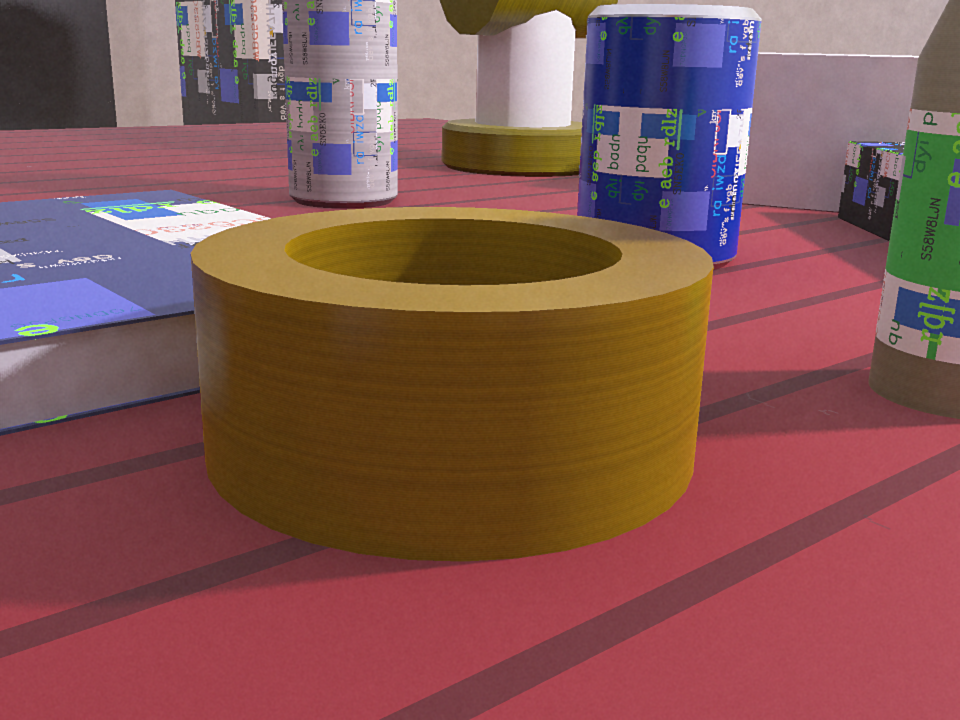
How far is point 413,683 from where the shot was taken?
0.145 meters

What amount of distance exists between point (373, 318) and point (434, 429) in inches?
0.89

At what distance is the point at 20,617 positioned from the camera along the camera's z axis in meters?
0.159

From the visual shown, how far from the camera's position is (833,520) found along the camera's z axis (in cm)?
19.9

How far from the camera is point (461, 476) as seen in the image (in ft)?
0.572

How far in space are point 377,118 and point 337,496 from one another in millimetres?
415

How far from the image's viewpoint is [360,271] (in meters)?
0.251

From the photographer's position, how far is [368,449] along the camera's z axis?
17.5 centimetres

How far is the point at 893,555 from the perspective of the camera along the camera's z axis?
0.186 m

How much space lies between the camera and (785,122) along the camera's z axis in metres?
0.597

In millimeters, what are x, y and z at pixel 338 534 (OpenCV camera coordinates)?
(-27, 33, 182)

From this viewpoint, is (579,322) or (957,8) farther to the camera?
(957,8)

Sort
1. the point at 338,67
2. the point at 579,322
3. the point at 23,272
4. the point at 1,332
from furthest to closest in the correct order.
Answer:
the point at 338,67 → the point at 23,272 → the point at 1,332 → the point at 579,322

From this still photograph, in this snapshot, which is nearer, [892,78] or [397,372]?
[397,372]

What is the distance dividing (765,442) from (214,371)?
13.3 centimetres

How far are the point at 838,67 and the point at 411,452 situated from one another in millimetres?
499

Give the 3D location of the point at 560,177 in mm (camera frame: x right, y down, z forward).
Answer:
(61, -139, 734)
